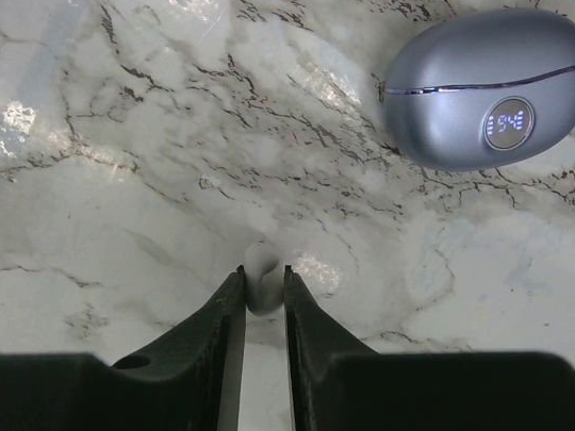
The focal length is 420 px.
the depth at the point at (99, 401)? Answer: 3.7 cm.
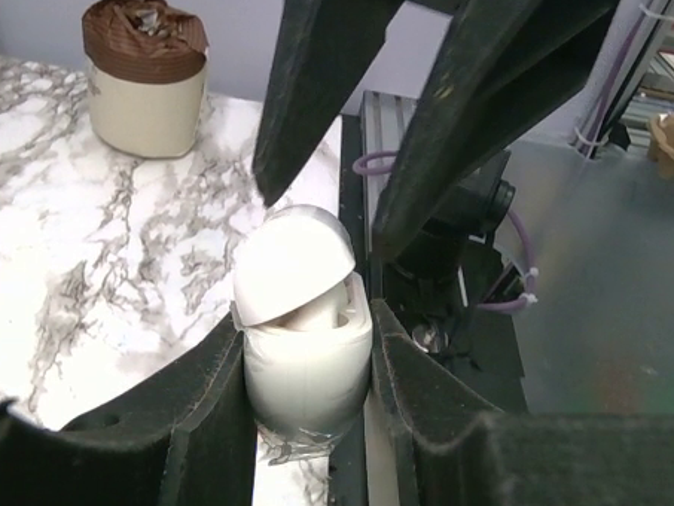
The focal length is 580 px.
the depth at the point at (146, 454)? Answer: 5.7 cm.
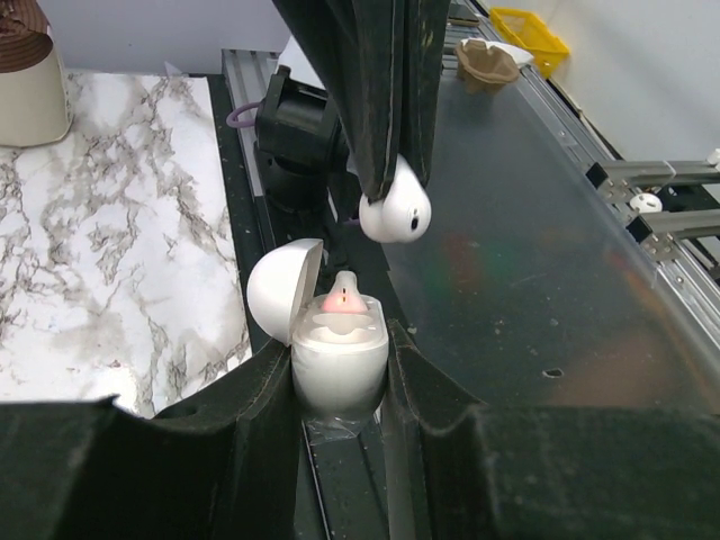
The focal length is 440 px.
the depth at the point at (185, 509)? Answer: 4.8 cm.
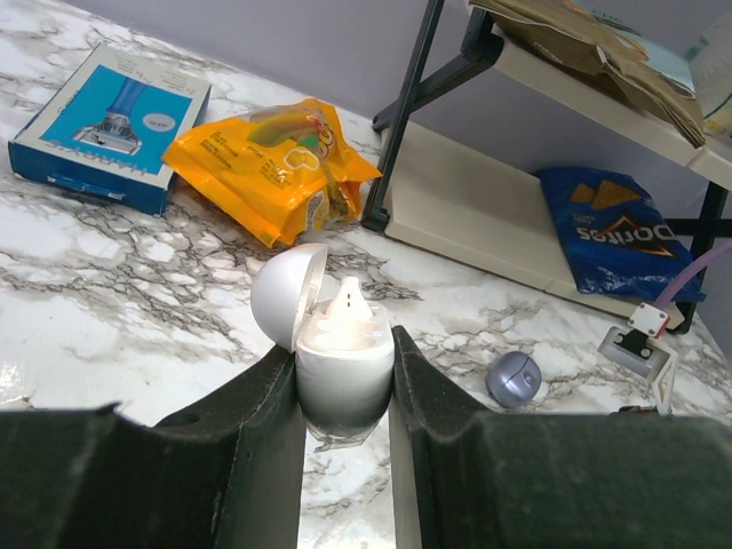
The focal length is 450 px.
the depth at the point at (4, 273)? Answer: 30.8 cm.
